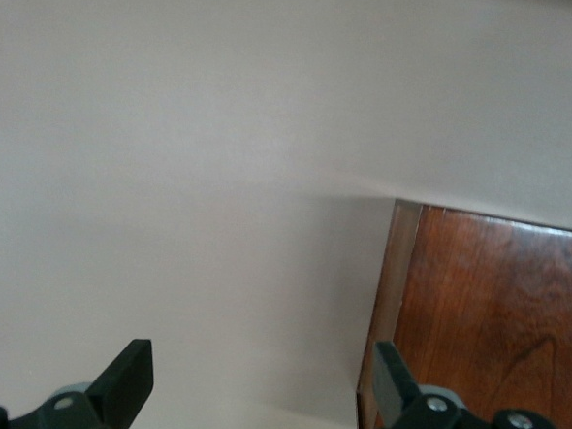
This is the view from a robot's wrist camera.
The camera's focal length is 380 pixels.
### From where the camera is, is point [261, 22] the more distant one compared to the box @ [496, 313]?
yes

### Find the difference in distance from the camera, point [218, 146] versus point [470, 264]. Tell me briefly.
It's 10.1 inches farther away.

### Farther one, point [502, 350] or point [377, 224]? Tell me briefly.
Point [377, 224] lies farther out.

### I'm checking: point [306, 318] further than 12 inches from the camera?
yes

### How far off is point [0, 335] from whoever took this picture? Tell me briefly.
Looks like 29.8 inches.

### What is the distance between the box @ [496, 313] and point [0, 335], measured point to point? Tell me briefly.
I get 35.2 inches.

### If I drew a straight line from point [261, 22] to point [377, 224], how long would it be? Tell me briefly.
15.4 inches or so.

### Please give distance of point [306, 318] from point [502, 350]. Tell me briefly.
Roughly 12.7 inches in a straight line.

